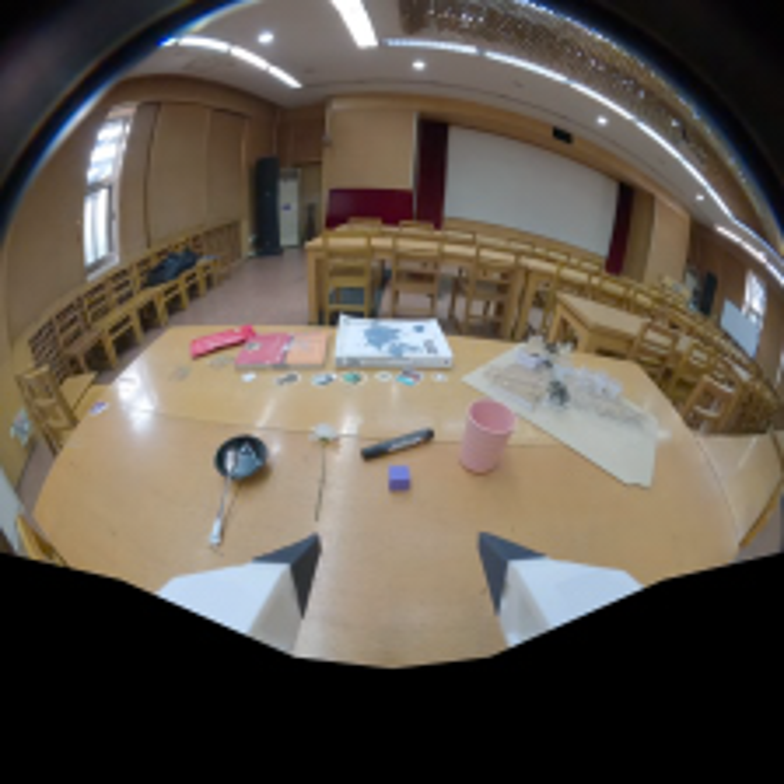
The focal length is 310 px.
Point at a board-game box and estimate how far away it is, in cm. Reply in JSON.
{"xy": [393, 341], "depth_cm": 78.6}
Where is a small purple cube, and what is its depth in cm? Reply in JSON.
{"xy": [400, 474], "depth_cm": 45.0}
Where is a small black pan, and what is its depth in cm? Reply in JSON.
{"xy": [239, 463], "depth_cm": 44.9}
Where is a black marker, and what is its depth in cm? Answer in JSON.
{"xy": [397, 446], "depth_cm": 51.2}
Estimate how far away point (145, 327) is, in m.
2.56
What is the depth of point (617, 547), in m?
0.35
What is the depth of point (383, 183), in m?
4.76
